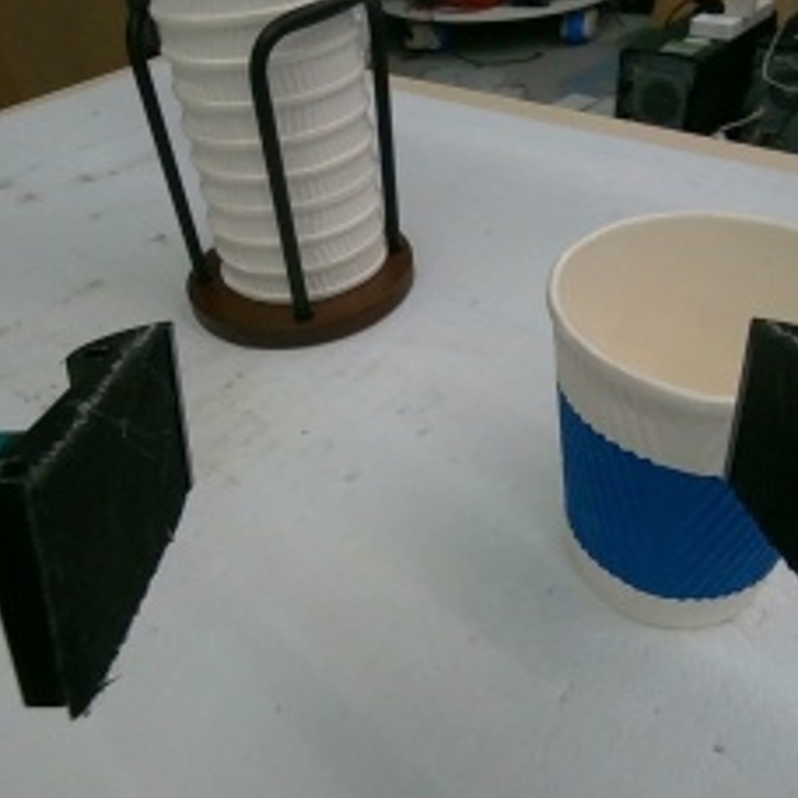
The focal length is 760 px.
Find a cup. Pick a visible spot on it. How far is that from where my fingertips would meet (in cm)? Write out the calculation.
Where the fingertips would meet: at (458, 452), depth: about 11.2 cm
Cup: at (663, 281), depth: about 20.8 cm
Ahead = object depth - fingertip depth = 20.8 - 11.2 = 9.6 cm
Right of the fingertips: about 6.4 cm
Down from the fingertips: about -4.1 cm
Straight-line distance = sqrt(ahead^2 + right^2 + down^2) = sqrt(9.6^2 + 6.4^2 + (-4.1)^2) = 12.2 cm
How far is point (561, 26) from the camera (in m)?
2.852
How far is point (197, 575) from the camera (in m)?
0.238
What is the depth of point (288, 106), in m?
0.279
